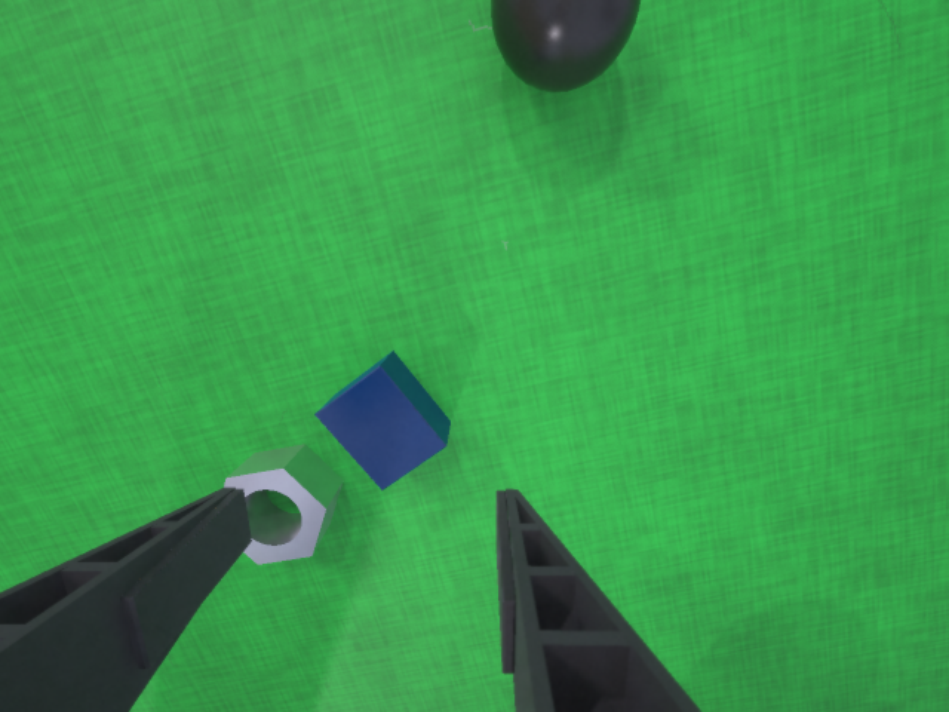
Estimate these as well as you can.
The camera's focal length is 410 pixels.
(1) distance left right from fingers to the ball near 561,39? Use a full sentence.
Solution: The lateral offset of the ball near 561,39 from the gripper fingertips is 48 mm right.
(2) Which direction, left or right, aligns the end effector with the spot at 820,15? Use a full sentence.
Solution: The side of the gripper that the spot at 820,15 is on is the right.
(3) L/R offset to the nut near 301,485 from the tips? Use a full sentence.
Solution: Measured left/right from the fingertips, the nut near 301,485 sits 39 mm left.
